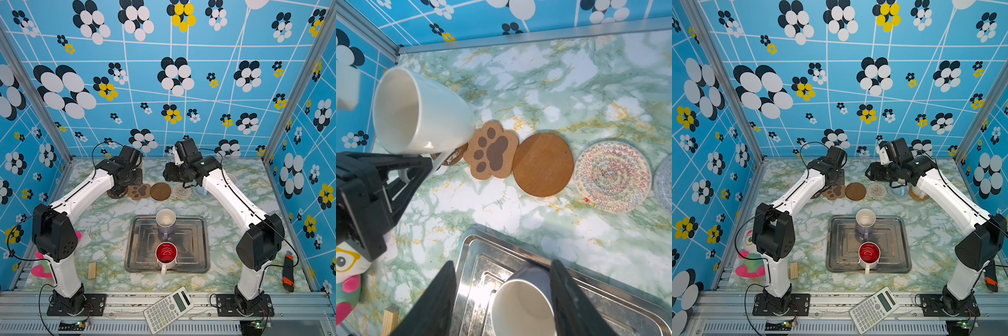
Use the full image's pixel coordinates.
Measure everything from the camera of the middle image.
Euclidean distance to the paw-print coaster at (492, 150) from fingertips:
30.4 cm
